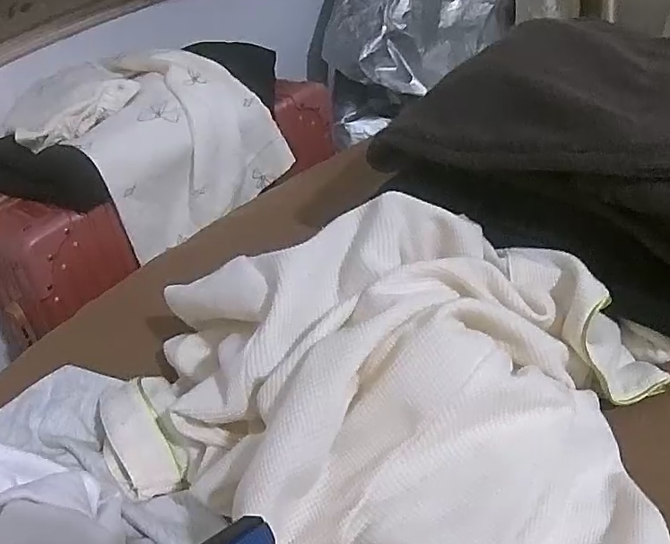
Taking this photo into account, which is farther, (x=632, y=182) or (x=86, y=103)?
(x=86, y=103)

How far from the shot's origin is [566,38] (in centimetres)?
53.7

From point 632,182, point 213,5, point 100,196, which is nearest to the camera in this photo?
point 632,182

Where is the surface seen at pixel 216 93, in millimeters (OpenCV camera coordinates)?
(-146, -213, 772)

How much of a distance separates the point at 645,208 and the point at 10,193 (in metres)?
0.72

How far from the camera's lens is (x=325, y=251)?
38.0 cm

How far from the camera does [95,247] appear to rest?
70.2 cm

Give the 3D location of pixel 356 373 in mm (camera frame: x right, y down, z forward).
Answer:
(10, 48, 318)

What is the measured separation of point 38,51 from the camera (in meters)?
0.88

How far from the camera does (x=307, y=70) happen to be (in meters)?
1.30

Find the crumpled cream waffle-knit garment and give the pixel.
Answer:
[437, 441]

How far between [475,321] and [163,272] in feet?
1.06

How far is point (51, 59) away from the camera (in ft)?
2.94

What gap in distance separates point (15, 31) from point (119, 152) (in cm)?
34.0

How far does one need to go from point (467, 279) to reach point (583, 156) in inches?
5.19

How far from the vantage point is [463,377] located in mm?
313

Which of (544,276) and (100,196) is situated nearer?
(544,276)

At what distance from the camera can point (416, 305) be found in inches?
13.24
